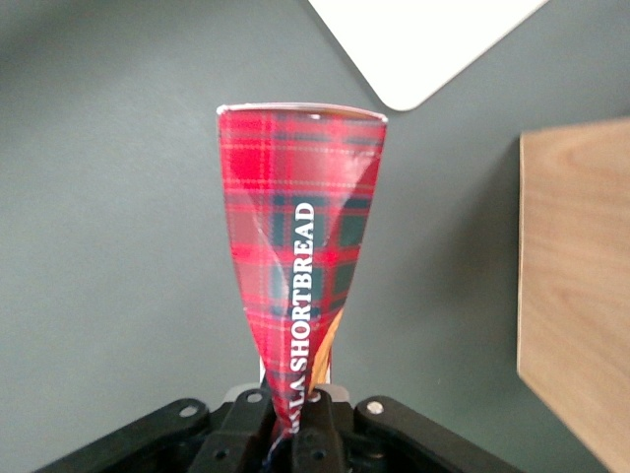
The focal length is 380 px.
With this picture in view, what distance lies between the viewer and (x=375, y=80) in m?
0.480

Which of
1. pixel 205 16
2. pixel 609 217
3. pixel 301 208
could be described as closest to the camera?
pixel 301 208

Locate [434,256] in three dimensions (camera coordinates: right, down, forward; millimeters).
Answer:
(164, 21, 538)

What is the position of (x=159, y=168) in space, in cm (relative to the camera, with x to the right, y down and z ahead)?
(-20.9, -9.7, 50.4)

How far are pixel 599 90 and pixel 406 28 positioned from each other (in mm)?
267

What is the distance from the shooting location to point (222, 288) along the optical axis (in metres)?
0.543

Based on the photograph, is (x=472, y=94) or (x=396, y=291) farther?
(x=396, y=291)

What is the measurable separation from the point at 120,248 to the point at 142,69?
0.779 feet

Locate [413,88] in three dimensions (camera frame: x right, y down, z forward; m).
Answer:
(0.122, -0.195, 0.483)

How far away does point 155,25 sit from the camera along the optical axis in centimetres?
46.5

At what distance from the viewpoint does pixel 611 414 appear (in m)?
0.384

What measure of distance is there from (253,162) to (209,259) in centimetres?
46.7

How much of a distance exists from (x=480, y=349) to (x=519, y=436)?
173mm

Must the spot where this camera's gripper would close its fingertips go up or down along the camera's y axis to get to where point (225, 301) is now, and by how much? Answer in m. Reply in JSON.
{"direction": "down", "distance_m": 0.033}

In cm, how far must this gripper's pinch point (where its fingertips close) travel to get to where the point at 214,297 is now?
40.6

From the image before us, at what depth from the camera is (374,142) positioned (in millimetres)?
91

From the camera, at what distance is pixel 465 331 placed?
0.565 meters

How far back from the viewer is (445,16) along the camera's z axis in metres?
0.466

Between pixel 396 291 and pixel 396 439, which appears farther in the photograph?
pixel 396 291

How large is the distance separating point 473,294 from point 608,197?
0.229m

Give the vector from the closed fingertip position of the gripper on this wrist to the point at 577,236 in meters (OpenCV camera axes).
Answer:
(0.293, -0.058, 0.247)

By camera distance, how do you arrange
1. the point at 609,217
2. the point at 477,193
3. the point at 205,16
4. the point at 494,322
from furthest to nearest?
the point at 494,322 > the point at 477,193 > the point at 205,16 > the point at 609,217

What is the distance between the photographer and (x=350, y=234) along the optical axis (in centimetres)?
9.5

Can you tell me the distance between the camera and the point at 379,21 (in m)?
0.466

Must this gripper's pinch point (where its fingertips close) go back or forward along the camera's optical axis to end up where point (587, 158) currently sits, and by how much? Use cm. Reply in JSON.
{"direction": "forward", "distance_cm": 22.2}

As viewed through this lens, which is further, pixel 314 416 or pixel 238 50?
pixel 238 50

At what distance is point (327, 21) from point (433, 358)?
486mm
